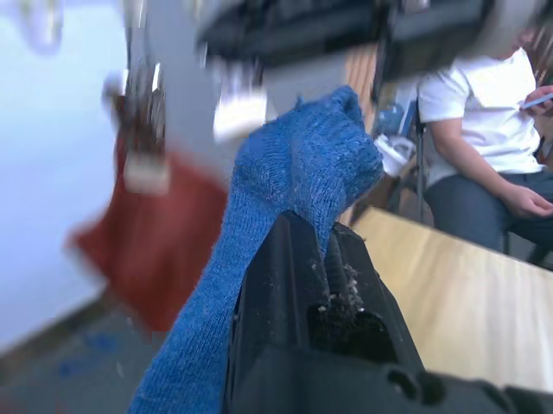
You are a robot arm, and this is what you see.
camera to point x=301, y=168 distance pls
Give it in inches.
Approx. 4.0 in.

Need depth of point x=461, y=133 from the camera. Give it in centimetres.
Approx. 98.8 cm.

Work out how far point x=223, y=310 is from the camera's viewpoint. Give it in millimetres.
Approx. 89 mm.

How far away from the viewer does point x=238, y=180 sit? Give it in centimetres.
Approx. 12.9 cm.

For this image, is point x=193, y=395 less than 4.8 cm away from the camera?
No.

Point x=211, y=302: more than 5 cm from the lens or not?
Yes.

